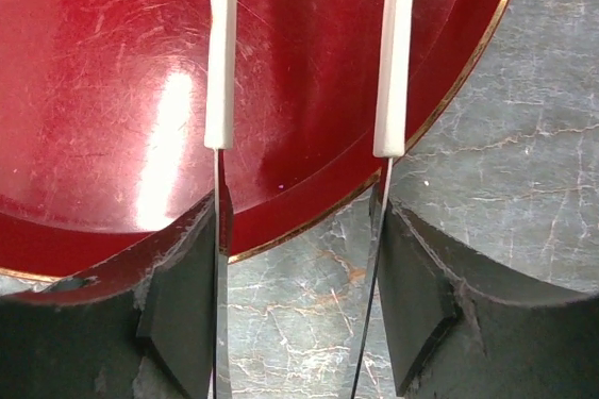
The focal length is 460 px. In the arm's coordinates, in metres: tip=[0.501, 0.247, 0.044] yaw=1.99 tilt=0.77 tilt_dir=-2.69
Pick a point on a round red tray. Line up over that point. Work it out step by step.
Round red tray: at (34, 159)
Going straight down, the gripper lands at: (303, 184)
Offset right in the image ≈ -0.108 m
Offset up in the image ≈ 0.009 m
Image right, in the arm's axes = (cos(yaw), sin(yaw)) = (cos(1.99), sin(1.99)) = (-0.407, 0.913)
Image up, in the arm's axes = (-sin(yaw), cos(yaw)) = (-0.913, -0.407)
Move = offset right × image right + offset up × image up = -0.108 × (-0.407, 0.913) + 0.009 × (-0.913, -0.407) = (0.036, -0.102) m
Target = tip + move = (0.501, 0.247) + (0.036, -0.102) = (0.537, 0.145) m
Distance to move = √(0.036² + (-0.102)²) = 0.108 m
Lined up to begin with (within 0.02 m)? 0.108 ≥ 0.02, so no
